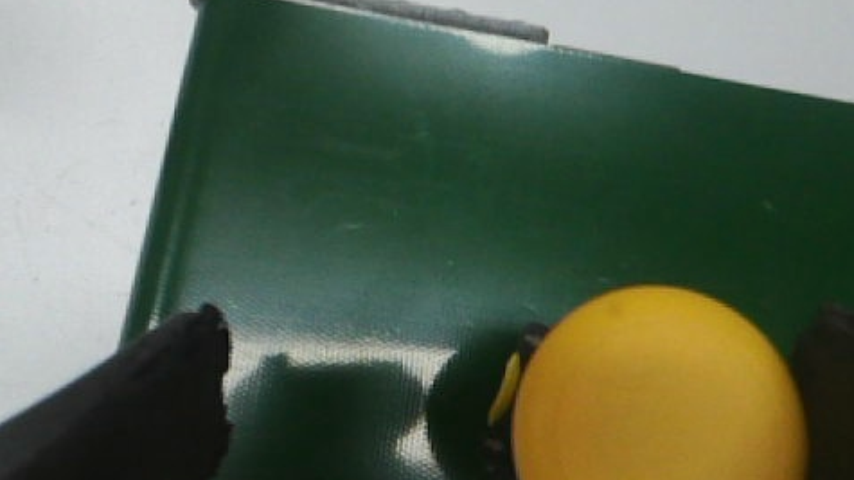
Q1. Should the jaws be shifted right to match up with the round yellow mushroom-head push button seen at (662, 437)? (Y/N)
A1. Y

